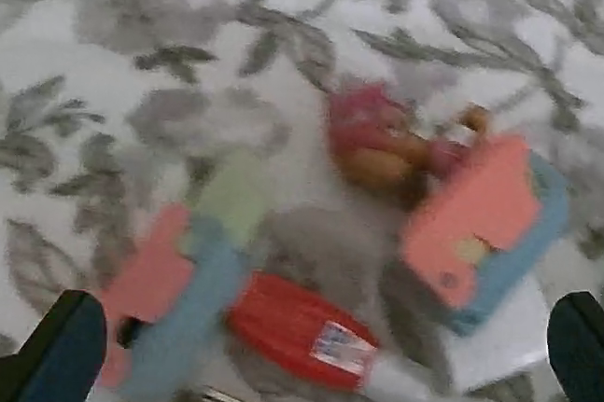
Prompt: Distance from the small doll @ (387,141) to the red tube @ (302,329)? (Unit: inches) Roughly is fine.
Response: 3 in

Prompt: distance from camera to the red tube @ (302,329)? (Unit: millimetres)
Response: 185 mm

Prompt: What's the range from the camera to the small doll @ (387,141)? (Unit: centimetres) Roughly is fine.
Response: 21 cm

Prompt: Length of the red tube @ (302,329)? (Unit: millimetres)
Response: 50 mm

